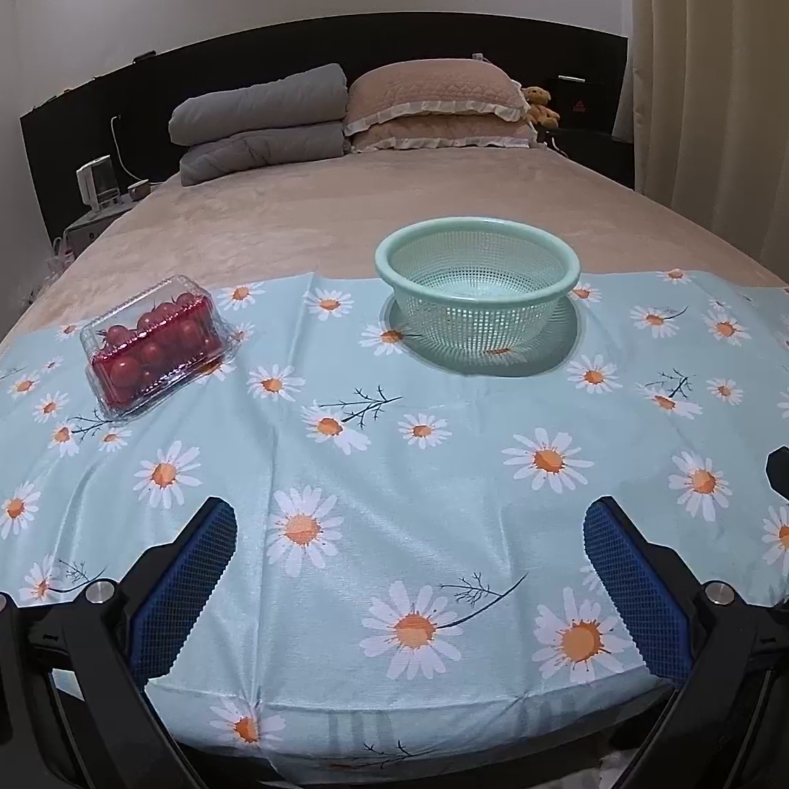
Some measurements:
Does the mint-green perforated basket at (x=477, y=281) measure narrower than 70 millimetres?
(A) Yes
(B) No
B
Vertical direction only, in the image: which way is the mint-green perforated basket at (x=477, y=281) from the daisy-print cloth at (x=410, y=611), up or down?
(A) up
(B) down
A
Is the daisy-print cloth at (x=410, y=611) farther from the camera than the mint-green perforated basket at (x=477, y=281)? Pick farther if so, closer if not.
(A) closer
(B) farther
A
